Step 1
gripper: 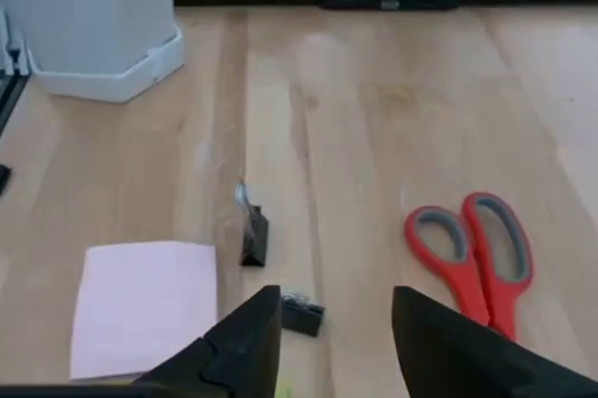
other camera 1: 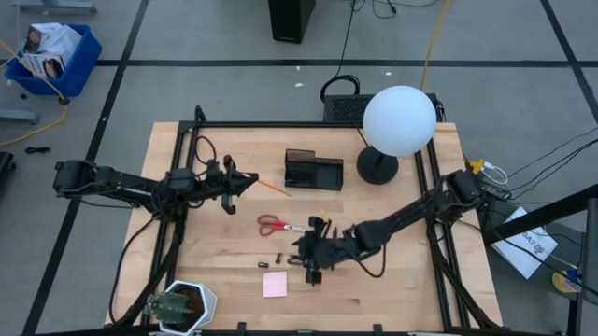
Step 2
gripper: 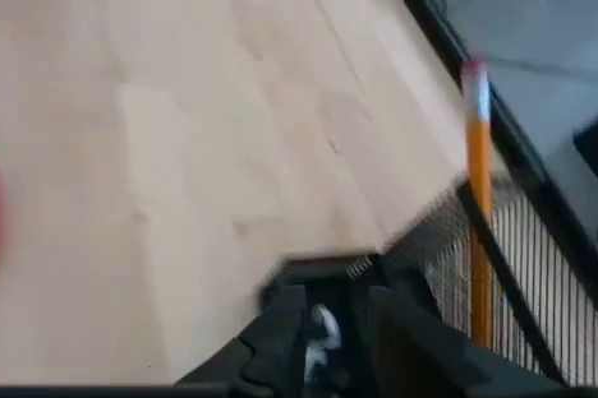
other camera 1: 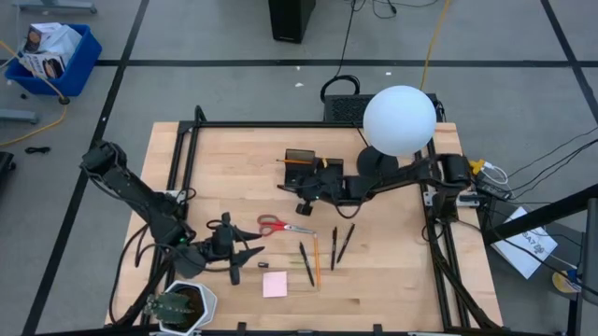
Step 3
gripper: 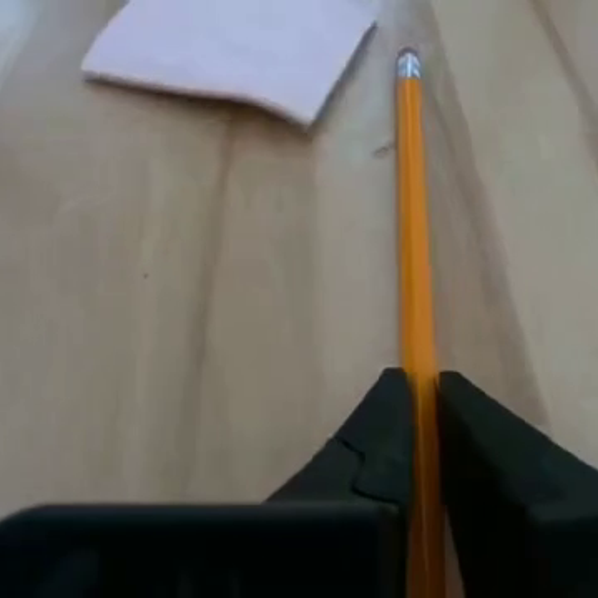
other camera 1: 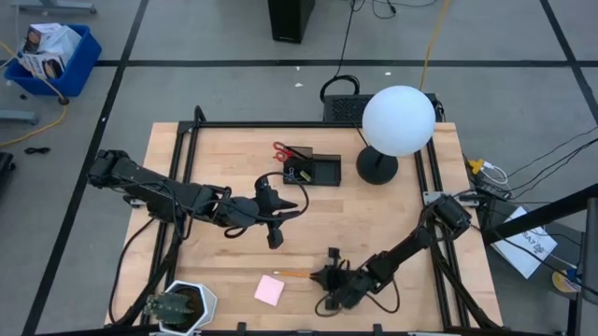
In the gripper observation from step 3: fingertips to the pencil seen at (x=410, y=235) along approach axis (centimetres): 2.4
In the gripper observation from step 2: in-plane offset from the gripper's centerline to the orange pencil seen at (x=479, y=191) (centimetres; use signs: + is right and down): [5.8, -1.6]
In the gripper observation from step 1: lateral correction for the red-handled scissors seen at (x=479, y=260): right
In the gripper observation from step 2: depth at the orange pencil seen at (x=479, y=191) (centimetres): 15.4
